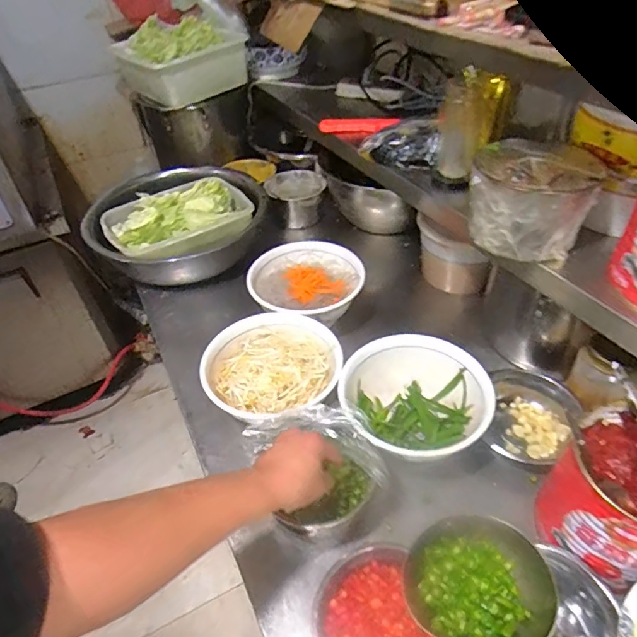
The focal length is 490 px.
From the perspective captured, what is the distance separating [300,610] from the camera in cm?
58.5

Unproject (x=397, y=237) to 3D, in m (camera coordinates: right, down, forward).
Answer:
(0.189, -0.193, 1.160)

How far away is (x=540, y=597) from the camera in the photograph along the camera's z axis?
19.11 inches

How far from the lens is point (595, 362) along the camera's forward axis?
69.6 cm

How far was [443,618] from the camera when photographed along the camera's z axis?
1.585 ft

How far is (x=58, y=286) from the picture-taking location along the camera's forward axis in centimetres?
149.7

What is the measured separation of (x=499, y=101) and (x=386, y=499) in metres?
0.62

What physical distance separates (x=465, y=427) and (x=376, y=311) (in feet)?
1.20

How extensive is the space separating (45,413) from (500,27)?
1.77m

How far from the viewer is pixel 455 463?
2.314ft

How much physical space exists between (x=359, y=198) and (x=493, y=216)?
0.52 metres

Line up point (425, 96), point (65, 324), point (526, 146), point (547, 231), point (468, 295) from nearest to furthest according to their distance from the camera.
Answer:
point (547, 231), point (526, 146), point (468, 295), point (425, 96), point (65, 324)

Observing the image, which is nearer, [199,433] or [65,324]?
[199,433]

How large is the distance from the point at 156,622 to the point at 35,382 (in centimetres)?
86.8

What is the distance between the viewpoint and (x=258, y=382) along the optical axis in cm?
74.1

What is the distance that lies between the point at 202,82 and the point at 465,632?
1.18 meters

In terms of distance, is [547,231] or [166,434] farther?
[166,434]

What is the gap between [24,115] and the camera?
1.67 m

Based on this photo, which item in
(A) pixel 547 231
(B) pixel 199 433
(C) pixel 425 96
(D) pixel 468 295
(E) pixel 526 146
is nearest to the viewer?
(A) pixel 547 231

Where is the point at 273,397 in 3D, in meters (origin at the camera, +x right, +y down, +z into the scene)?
(-0.067, 0.118, 0.726)

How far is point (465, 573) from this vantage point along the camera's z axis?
49.8 centimetres

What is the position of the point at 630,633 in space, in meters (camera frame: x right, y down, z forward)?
(0.302, 0.305, 0.471)

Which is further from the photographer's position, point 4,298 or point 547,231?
point 4,298
